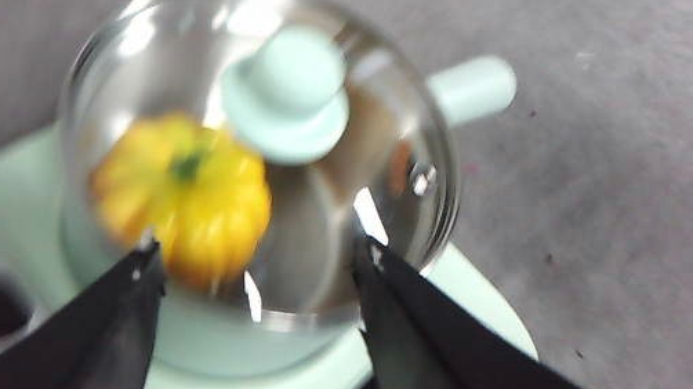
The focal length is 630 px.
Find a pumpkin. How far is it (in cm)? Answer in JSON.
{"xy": [184, 192], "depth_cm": 25.9}
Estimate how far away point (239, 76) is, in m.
0.229
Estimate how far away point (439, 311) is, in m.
0.090
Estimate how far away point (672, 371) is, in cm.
39.9
